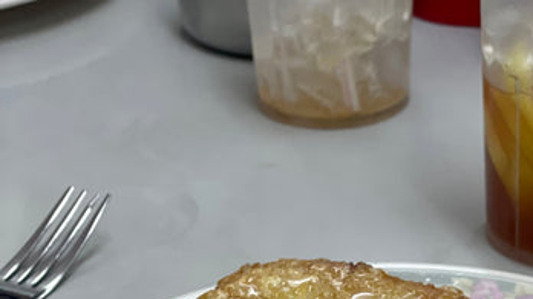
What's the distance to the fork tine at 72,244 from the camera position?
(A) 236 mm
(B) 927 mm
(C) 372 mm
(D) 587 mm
D
